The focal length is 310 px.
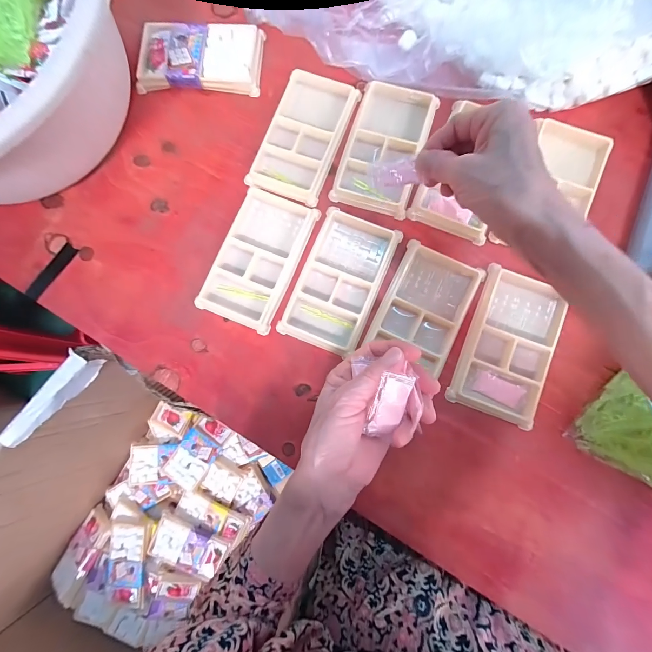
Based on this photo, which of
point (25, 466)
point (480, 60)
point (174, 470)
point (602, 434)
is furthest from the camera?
point (174, 470)

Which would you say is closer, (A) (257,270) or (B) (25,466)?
(A) (257,270)

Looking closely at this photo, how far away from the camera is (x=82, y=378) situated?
0.393 meters

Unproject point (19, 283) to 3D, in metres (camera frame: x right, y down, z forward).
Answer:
(-0.325, -0.045, 0.333)

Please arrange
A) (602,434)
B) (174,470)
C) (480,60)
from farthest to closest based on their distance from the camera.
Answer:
(174,470)
(480,60)
(602,434)

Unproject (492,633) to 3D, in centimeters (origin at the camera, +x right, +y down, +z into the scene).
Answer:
(14.7, 27.3, 27.8)

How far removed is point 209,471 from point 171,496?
0.322ft

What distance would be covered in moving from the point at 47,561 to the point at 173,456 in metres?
0.290

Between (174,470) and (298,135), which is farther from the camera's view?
(174,470)

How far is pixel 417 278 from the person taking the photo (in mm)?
316

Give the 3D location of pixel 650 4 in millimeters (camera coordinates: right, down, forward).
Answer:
(244, -242, 236)

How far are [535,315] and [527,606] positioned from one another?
25.5 cm

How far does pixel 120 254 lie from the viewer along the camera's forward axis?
330 millimetres

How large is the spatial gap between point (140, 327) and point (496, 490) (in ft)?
1.220

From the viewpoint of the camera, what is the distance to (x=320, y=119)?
330 mm

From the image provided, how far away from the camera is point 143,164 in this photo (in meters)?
0.343

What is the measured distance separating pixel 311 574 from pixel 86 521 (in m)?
0.534

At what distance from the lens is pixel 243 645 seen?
0.221m

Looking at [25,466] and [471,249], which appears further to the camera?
[25,466]

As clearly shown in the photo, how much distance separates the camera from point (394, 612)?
28.6 cm

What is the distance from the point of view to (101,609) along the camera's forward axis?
0.565 meters

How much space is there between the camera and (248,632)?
230mm

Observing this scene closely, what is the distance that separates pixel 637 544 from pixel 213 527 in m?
0.593
